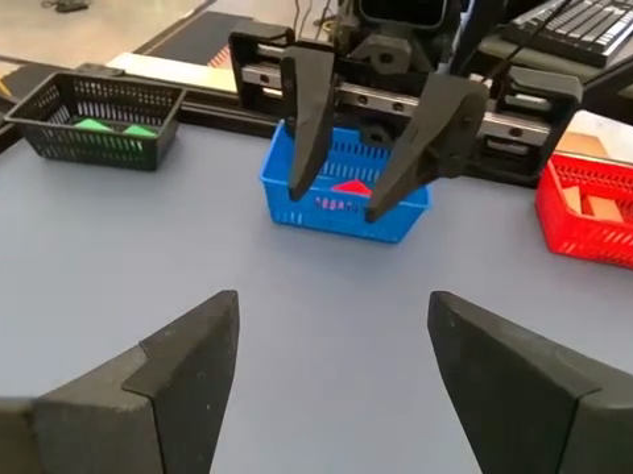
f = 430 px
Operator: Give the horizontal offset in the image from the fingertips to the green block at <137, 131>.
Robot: Looks like 18.1 cm left.
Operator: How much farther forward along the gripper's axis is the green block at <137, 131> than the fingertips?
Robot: Estimated 37.5 cm.
